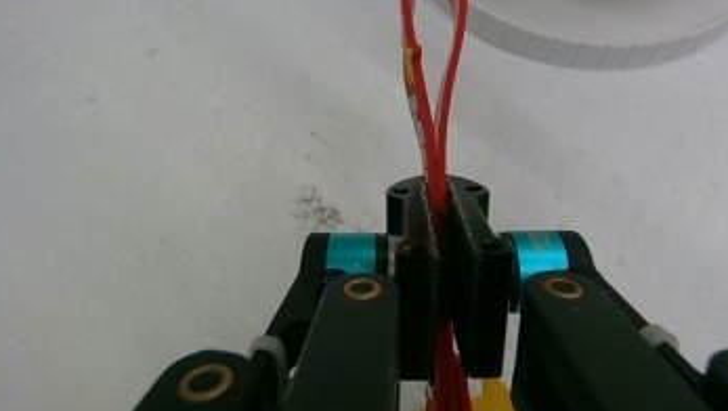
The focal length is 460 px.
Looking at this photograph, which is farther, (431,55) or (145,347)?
(431,55)

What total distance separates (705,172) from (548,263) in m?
0.129

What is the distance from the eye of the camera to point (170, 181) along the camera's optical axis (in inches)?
7.16

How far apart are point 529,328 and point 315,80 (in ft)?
0.485

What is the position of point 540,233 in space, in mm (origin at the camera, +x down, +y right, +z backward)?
(5, 33, -85)

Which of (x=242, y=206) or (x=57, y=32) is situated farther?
(x=57, y=32)

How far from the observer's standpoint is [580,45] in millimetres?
171

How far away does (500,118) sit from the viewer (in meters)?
0.178

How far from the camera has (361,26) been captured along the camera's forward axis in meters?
0.197

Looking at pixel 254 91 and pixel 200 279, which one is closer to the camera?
pixel 200 279

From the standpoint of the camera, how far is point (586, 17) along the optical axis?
0.173 meters

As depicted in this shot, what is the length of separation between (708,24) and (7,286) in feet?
0.932

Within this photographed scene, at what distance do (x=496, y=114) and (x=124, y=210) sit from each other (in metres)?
0.150

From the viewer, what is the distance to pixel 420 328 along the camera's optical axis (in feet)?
0.273

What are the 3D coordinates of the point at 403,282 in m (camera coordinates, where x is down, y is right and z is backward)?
(0.014, 0.007, -0.083)

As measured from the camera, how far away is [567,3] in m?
0.176

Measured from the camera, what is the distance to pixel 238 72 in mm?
195
